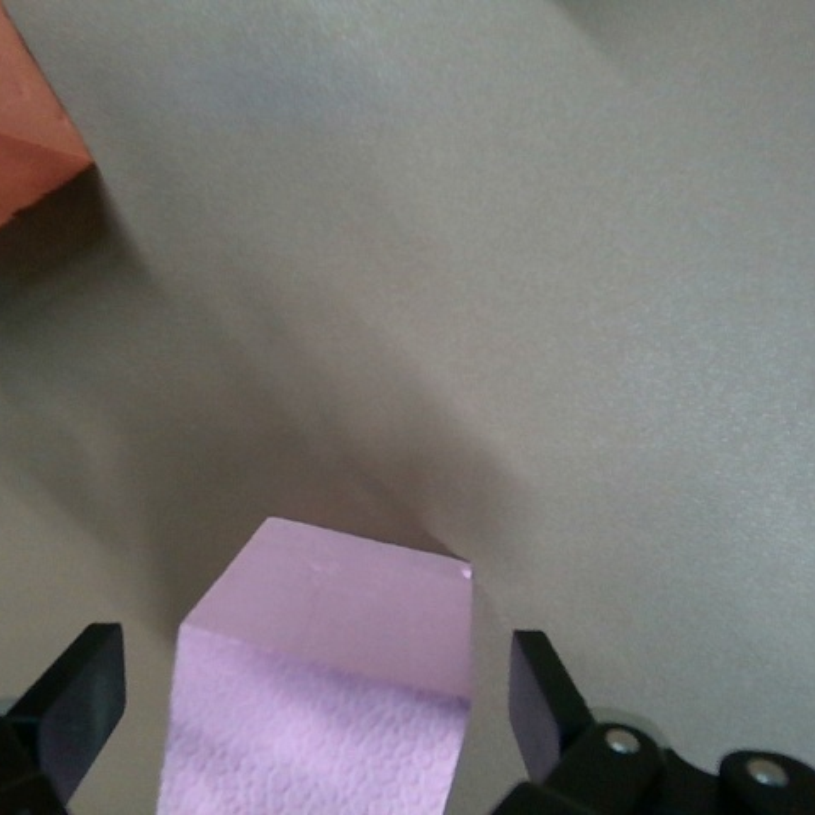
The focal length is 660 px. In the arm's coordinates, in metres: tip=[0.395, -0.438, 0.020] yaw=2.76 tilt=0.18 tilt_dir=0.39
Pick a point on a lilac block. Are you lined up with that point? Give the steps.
Lilac block: at (323, 669)
Where the gripper would land: (318, 663)
Error right in the picture ≈ 0.009 m
Error up in the picture ≈ 0.022 m
Picture right, in the arm's axes = (cos(yaw), sin(yaw)) = (cos(2.76), sin(2.76)) = (-0.928, 0.372)
Picture up, in the arm's axes = (-sin(yaw), cos(yaw)) = (-0.372, -0.928)
Move = error right × picture right + error up × picture up = 0.009 × (-0.928, 0.372) + 0.022 × (-0.372, -0.928) = (-0.017, -0.017) m
Goal = tip + move = (0.395, -0.438) + (-0.017, -0.017) = (0.378, -0.455) m
Distance to move = √((-0.017)² + (-0.017)²) = 0.024 m
Lined up (within 0.02 m)? 0.024 ≥ 0.02, so no
